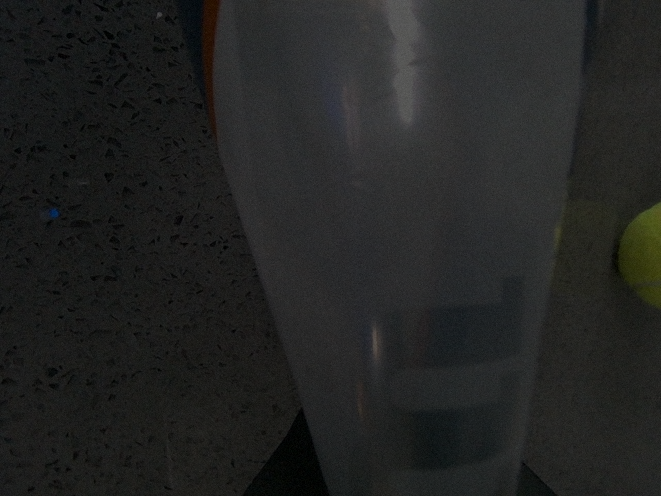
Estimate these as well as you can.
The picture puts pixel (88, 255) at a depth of 4.4 inches.
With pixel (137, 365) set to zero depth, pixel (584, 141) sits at 4.5 inches.
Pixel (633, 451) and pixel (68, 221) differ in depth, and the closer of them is pixel (68, 221).
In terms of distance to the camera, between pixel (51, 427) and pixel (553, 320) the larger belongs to pixel (553, 320).
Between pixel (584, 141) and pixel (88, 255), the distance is 10.0 inches.
